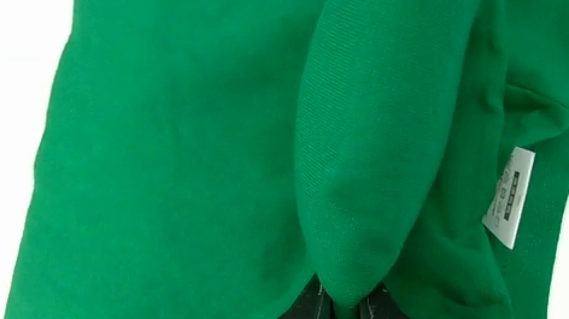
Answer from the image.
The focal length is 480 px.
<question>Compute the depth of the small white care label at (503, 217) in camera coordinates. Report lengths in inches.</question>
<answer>In camera coordinates, the small white care label at (503, 217) has a depth of 6.5 inches.</answer>
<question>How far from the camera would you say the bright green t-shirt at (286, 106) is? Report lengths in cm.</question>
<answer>The camera is separated from the bright green t-shirt at (286, 106) by 16.2 centimetres.</answer>
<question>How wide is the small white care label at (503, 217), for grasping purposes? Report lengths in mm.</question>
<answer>To grasp the small white care label at (503, 217), the gripper must open about 10 millimetres.</answer>
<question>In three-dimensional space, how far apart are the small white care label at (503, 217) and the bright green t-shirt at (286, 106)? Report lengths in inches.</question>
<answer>As the crow flies, the small white care label at (503, 217) to the bright green t-shirt at (286, 106) is 3.3 inches.</answer>
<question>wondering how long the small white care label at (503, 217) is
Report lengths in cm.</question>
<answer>From one end to the other, the small white care label at (503, 217) is roughly 3.1 centimetres.</answer>
